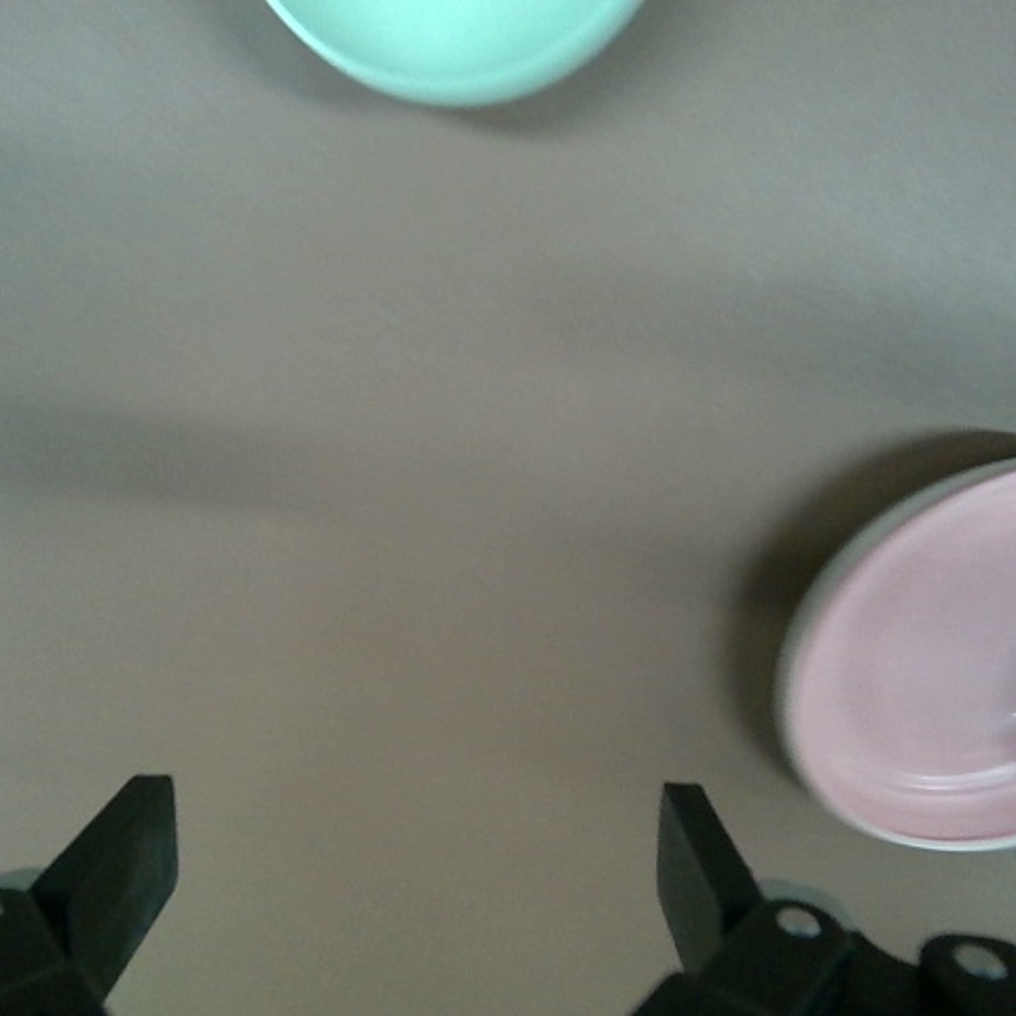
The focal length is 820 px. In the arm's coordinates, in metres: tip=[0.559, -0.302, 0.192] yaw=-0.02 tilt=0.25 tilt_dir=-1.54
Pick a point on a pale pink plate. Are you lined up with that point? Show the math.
Pale pink plate: at (959, 688)
Spot straight below the gripper: (438, 510)
Offset right in the picture ≈ 0.228 m
Offset up in the picture ≈ -0.081 m
Picture right, in the arm's axes = (cos(yaw), sin(yaw)) = (cos(-0.02), sin(-0.02)) = (1.000, -0.020)
Picture up, in the arm's axes = (-sin(yaw), cos(yaw)) = (0.020, 1.000)
Move = offset right * picture right + offset up * picture up = 0.228 * (1.000, -0.020) + (-0.081) * (0.020, 1.000) = (0.226, -0.086) m
Target = tip + move = (0.559, -0.302) + (0.226, -0.086) = (0.785, -0.388) m
Distance to move = sqrt(0.226^2 + (-0.086)^2) = 0.242 m
Lined up (within 0.02 m)? 0.242 >= 0.02, so no
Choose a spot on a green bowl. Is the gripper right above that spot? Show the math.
Green bowl: at (424, 51)
Spot straight below the gripper: (438, 510)
Offset right in the picture ≈ 0.001 m
Offset up in the picture ≈ 0.167 m
Picture right, in the arm's axes = (cos(yaw), sin(yaw)) = (cos(-0.02), sin(-0.02)) = (1.000, -0.020)
Picture up, in the arm's axes = (-sin(yaw), cos(yaw)) = (0.020, 1.000)
Move = offset right * picture right + offset up * picture up = 0.001 * (1.000, -0.020) + 0.167 * (0.020, 1.000) = (0.004, 0.167) m
Target = tip + move = (0.559, -0.302) + (0.004, 0.167) = (0.563, -0.135) m
Distance to move = sqrt(0.004^2 + 0.167^2) = 0.167 m
Lined up (within 0.02 m)? 0.167 >= 0.02, so no
